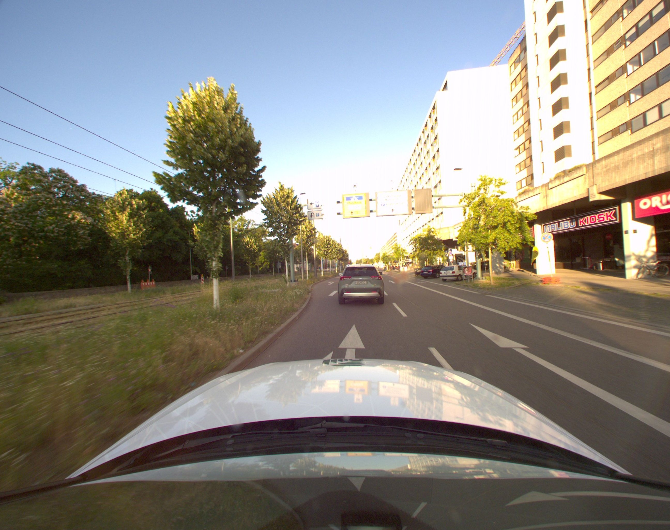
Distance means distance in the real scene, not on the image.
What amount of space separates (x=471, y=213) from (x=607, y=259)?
13.6m

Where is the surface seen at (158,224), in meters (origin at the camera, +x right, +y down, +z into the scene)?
(-23.47, -4.95, 32.38)

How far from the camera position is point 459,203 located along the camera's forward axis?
17.7 m

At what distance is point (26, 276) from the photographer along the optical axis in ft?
73.2

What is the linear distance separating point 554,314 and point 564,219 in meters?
15.3

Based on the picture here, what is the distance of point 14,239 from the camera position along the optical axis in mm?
24864

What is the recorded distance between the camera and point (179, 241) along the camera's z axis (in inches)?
1381

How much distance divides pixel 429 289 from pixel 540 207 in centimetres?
1077

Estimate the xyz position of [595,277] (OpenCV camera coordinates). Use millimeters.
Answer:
(16051, 857, 15712)

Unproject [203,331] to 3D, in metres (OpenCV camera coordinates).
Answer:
(-2.94, 1.44, 5.41)

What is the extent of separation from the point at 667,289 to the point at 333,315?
43.9 feet

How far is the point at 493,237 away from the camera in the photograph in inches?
587

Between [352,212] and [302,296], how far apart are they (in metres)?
10.7

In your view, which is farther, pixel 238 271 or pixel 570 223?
pixel 238 271

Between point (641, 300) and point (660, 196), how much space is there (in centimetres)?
781

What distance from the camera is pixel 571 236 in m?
24.3

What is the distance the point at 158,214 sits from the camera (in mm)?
32326

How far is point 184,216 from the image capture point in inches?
1563

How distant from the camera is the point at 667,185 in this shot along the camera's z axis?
533 inches

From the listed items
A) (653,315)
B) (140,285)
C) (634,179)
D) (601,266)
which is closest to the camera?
(653,315)

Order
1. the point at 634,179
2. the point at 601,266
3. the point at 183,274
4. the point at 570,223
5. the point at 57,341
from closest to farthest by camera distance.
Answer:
1. the point at 57,341
2. the point at 634,179
3. the point at 570,223
4. the point at 601,266
5. the point at 183,274

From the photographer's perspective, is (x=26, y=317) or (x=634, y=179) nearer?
(x=26, y=317)

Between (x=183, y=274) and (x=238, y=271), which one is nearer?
(x=183, y=274)
